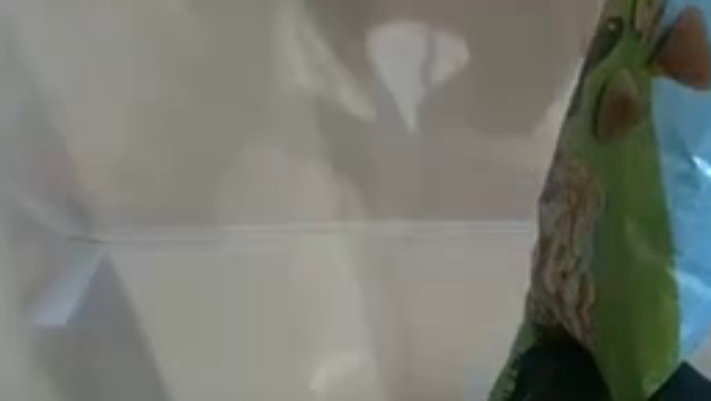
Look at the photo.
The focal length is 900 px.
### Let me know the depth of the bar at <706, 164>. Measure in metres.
The bar at <706, 164> sits about 0.081 m away.

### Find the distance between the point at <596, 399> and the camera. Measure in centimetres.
Depth: 8.4 cm.

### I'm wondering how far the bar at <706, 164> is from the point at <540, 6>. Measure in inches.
It's about 3.0 in.

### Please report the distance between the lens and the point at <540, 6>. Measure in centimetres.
I'd say 15.2 cm.

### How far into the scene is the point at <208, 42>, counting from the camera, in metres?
The depth is 0.160 m.

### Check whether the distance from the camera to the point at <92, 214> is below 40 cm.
yep

